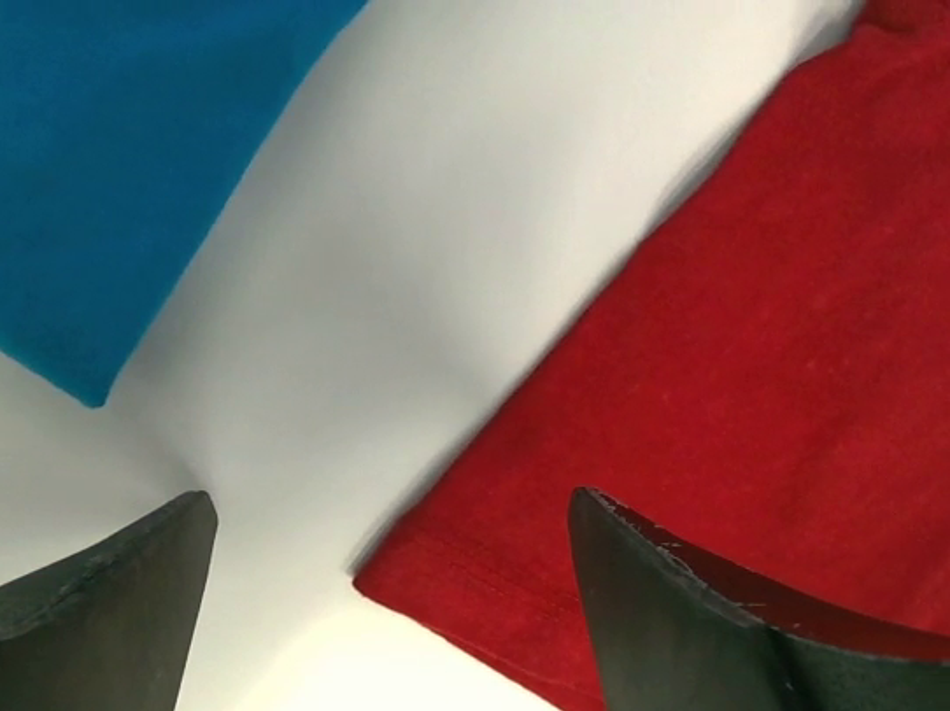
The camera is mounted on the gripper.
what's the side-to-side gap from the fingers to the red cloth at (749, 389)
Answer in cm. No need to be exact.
9 cm right
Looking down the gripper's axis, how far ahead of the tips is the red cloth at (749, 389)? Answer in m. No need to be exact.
roughly 0.04 m
